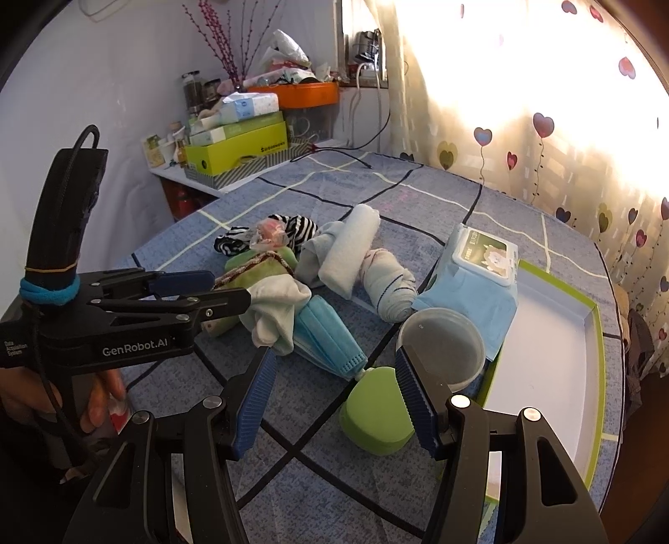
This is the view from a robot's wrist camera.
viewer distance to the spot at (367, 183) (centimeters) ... 48.7
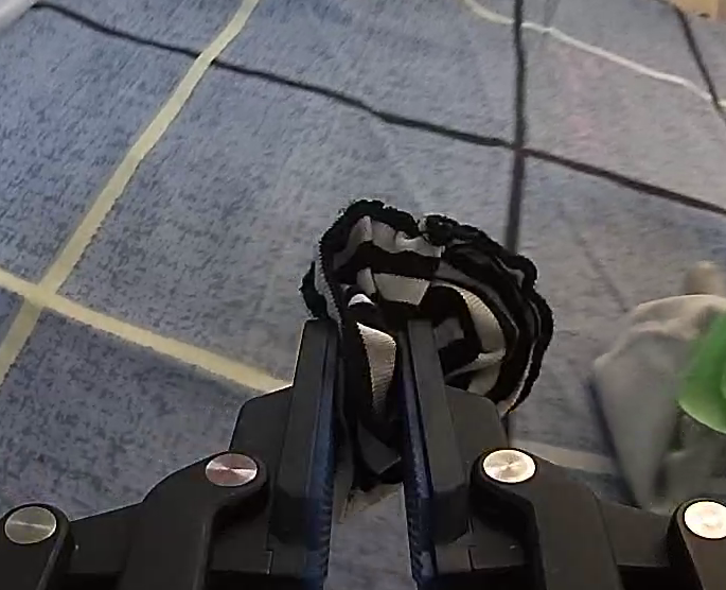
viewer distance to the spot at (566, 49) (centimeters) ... 40.0
